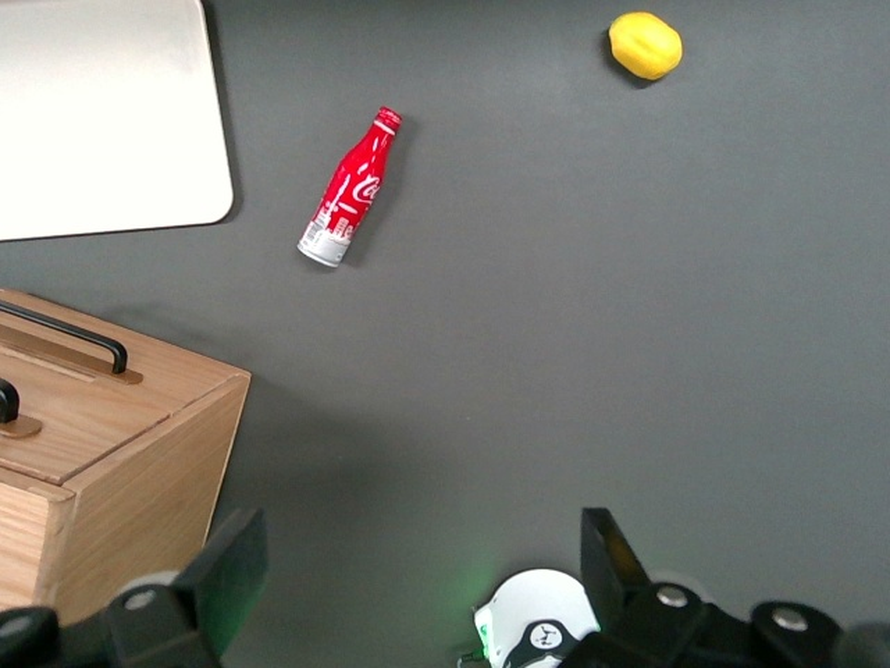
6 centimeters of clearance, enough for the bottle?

yes

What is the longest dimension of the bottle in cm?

19 centimeters or so.

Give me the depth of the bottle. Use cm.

Looks like 59 centimeters.

